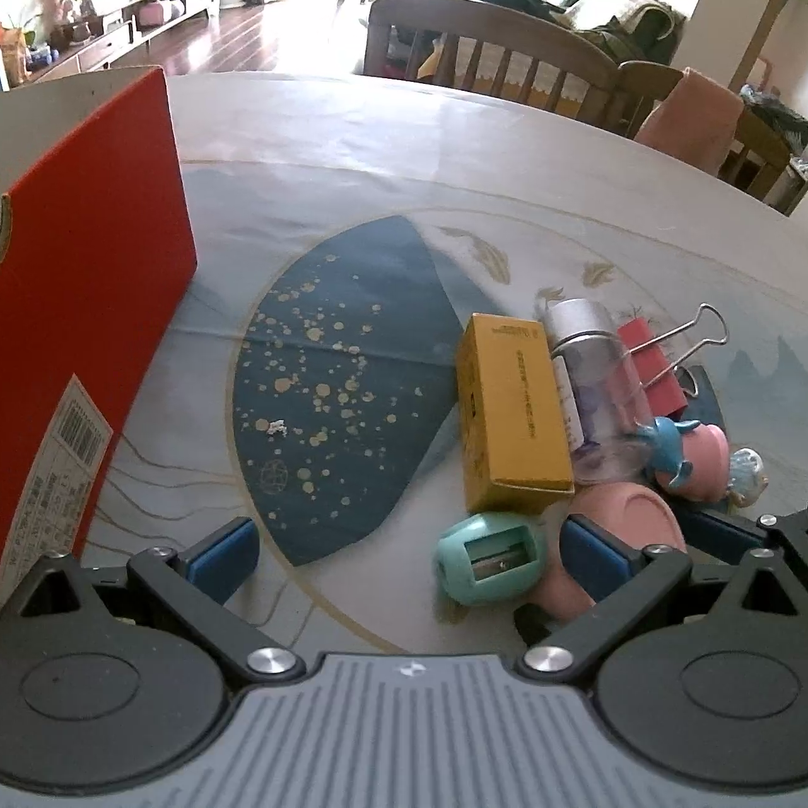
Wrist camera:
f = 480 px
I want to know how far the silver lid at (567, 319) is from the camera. That's 18.3 cm.
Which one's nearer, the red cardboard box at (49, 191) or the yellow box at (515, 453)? The red cardboard box.
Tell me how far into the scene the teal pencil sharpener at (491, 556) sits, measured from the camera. 14.8 cm or so.
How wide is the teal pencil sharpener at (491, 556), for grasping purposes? The teal pencil sharpener at (491, 556): about 3.7 cm.
